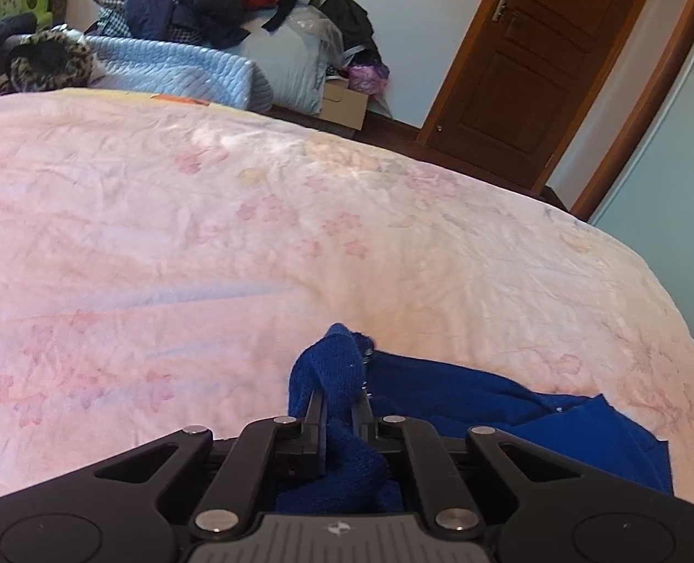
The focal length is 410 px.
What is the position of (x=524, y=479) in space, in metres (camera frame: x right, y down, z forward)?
(0.035, 0.038, 0.068)

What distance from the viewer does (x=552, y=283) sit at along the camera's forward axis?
45.5 centimetres

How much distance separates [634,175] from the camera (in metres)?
1.080

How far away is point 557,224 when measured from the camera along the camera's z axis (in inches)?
22.63

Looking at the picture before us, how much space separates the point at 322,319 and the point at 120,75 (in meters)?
0.629

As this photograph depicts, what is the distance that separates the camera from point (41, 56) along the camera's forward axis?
0.413m

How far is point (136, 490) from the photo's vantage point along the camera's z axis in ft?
0.203

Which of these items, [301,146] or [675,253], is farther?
[675,253]

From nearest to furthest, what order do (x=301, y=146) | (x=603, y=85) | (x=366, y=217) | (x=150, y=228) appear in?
(x=150, y=228), (x=366, y=217), (x=301, y=146), (x=603, y=85)

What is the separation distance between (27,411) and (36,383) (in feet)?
0.063

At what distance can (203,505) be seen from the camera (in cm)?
6.1

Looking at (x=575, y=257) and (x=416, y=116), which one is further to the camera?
(x=416, y=116)

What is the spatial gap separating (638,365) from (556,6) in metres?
2.112

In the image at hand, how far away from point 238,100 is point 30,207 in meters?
0.474

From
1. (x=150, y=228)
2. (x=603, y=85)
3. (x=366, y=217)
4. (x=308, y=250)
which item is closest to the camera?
(x=150, y=228)

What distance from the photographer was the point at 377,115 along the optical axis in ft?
7.041

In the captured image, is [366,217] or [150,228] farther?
[366,217]

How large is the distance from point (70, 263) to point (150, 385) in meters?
0.121

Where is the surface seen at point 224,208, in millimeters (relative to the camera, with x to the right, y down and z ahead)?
(-109, -66, 351)

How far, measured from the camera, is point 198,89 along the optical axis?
60.9 cm

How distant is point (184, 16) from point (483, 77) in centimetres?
154.0

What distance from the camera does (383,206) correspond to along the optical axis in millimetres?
443

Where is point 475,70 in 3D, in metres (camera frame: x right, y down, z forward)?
(0.690, -1.138, 1.923)
